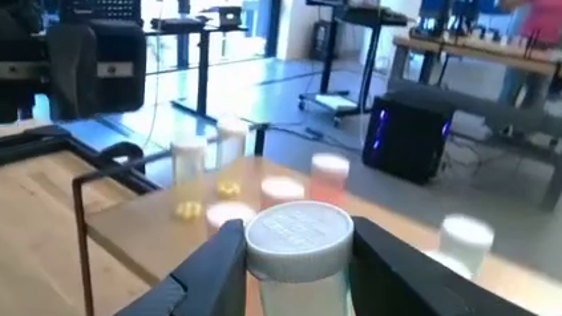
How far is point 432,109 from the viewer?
2.653 metres

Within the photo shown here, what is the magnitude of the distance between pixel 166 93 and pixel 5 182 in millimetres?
3303

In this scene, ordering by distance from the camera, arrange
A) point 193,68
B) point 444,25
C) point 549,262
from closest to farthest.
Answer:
point 549,262 → point 444,25 → point 193,68

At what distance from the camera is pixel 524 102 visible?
118.81 inches

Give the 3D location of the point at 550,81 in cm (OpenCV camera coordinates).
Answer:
(169.1, -48.0, 277.6)

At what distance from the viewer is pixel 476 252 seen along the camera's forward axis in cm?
23.1

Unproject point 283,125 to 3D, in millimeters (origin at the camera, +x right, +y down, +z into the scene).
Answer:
(18, -258, 3427)

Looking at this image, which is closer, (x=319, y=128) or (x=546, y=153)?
(x=546, y=153)

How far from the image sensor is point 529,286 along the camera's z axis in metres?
0.303

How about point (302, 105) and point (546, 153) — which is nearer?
point (546, 153)

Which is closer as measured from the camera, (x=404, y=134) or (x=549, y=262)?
(x=549, y=262)

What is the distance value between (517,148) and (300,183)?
3008mm

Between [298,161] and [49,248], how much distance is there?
2.417 metres

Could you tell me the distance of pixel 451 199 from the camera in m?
2.656

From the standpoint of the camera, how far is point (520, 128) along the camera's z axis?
8.839ft

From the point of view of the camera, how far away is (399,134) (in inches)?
109.56

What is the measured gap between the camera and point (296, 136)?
328.1 centimetres

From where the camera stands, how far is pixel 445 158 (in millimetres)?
3119

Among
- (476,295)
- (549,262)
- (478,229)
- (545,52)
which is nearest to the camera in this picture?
(476,295)

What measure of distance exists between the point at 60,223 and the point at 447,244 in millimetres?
490

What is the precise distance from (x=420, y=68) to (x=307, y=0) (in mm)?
1041

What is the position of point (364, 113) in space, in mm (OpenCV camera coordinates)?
(701, -376, 3679)

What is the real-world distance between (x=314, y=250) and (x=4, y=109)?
0.838 feet
